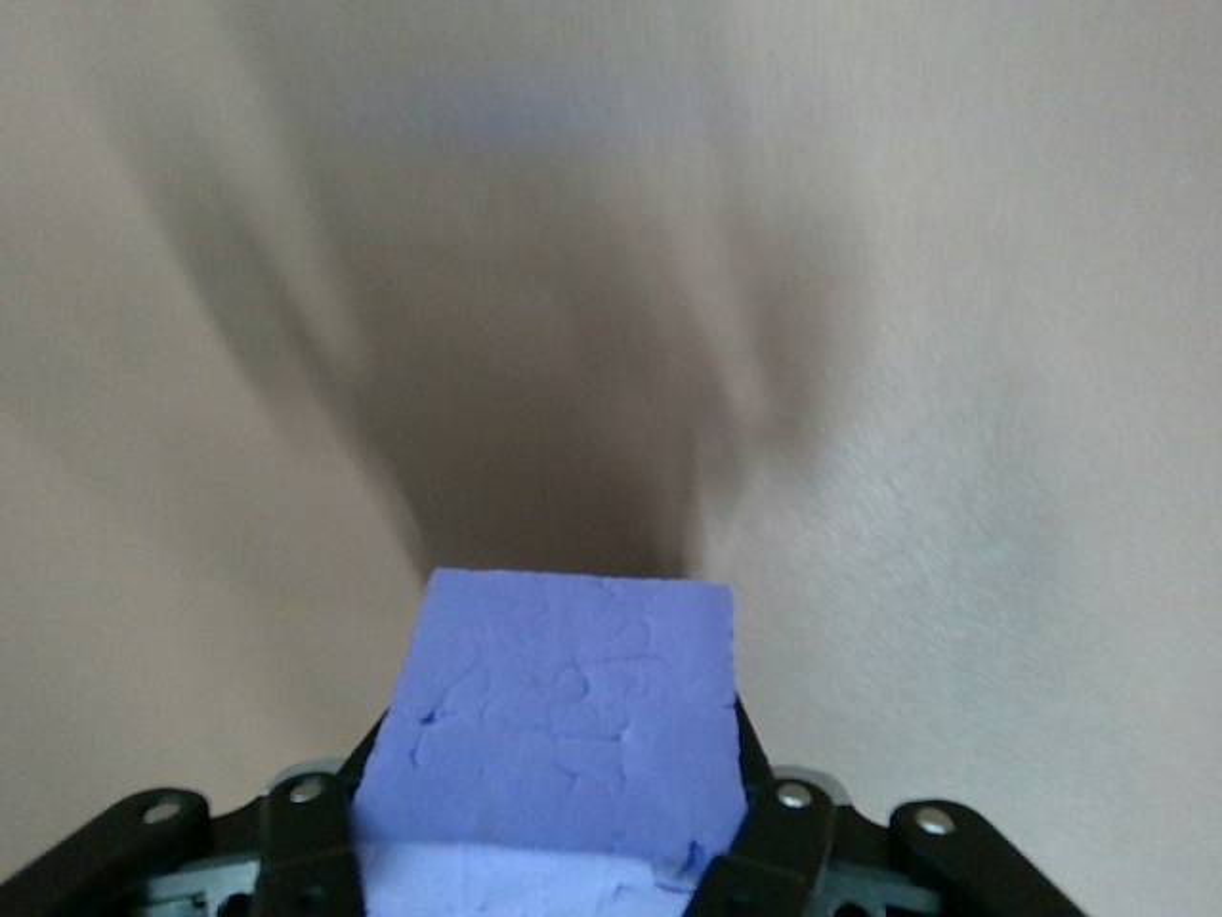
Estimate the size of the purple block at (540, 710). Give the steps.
Real size ≈ 5.7 cm
Edges: (393, 698), (735, 728)
Size in the image = √((735 - 393)² + (728 - 698)²) = 343 px
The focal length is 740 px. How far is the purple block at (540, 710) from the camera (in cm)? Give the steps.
Distance = focal length · real size / size in the image = 740 · 5.7 / 343 = 12.3 cm
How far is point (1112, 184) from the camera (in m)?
0.134
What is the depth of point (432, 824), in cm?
10.7
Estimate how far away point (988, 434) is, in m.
0.158
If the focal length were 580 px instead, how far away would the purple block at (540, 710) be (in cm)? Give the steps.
Distance = focal length · real size / size in the image = 580 · 5.7 / 343 = 9.6 cm
